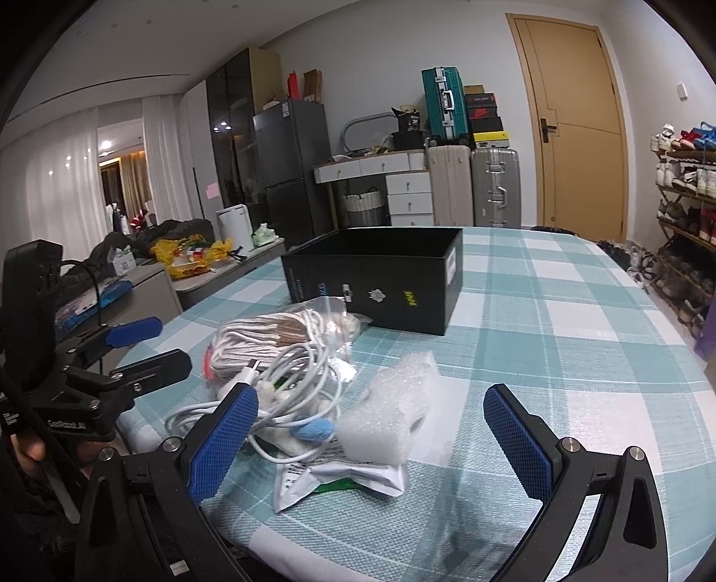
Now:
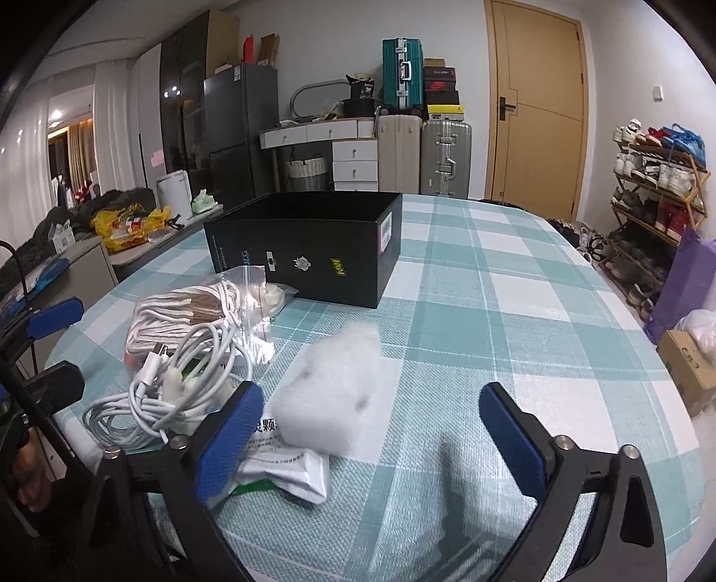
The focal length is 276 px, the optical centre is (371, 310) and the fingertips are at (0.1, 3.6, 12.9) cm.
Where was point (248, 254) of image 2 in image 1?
[325, 286]
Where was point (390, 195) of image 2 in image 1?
[452, 231]
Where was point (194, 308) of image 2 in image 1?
[280, 332]
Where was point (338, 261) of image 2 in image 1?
[410, 293]
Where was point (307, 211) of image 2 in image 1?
[375, 246]
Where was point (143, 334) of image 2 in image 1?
[229, 352]
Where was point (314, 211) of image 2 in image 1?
[383, 247]
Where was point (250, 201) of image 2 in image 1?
[321, 237]
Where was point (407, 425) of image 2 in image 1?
[473, 434]
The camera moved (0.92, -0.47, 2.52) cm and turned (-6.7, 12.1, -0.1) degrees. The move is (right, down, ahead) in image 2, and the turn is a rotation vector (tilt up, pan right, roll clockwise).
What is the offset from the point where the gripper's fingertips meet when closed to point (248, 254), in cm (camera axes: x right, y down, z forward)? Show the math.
Match in image 1: (325, 286)
Lens distortion: too large to triangulate
Estimated depth ≈ 22.9 cm
Right of the camera ≈ -11.2 cm
Down from the camera ≈ -5.1 cm
Offset = (right, down, depth) - fingertips = (-11.2, -5.1, 22.9) - (0.1, 3.6, 12.9) = (-11.3, -8.7, 10.0) cm
Between the fingers? no
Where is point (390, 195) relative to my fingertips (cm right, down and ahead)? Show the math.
Match in image 1: (452, 231)
Lens distortion: small
Corrected for the turn = (452, 231) rotated by (6.7, -12.1, 0.1) degrees = (394, 199)
Disparity in x = 394 - 390 = 4 px, too small to triangulate
Estimated depth ≈ 27.6 cm
Right of the camera ≈ 2.0 cm
Down from the camera ≈ -12.3 cm
Offset = (right, down, depth) - fingertips = (2.0, -12.3, 27.6) - (0.1, 3.6, 12.9) = (1.9, -15.9, 14.7) cm
Between the fingers? no
